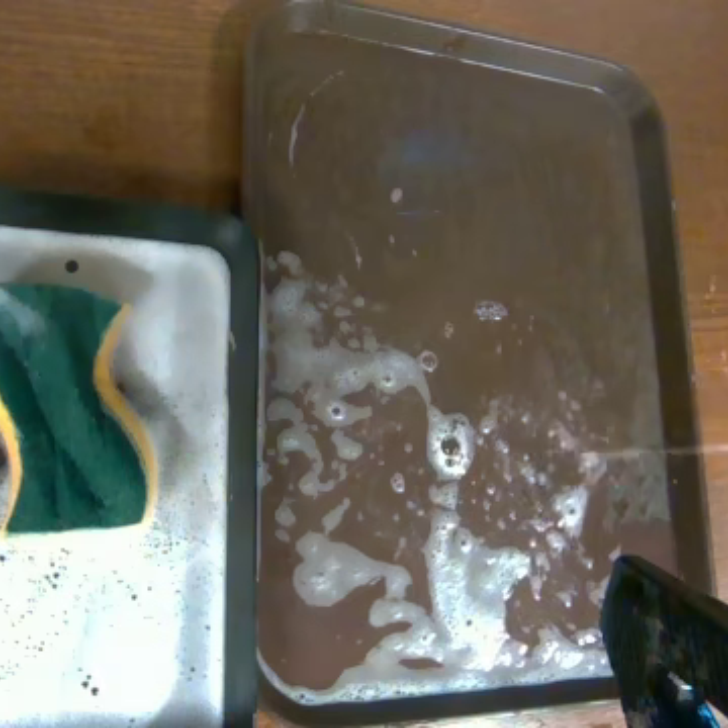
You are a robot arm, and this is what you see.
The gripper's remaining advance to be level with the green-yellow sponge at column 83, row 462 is 17 centimetres.
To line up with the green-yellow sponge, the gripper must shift left.
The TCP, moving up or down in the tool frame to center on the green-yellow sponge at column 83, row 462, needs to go 10 centimetres down.
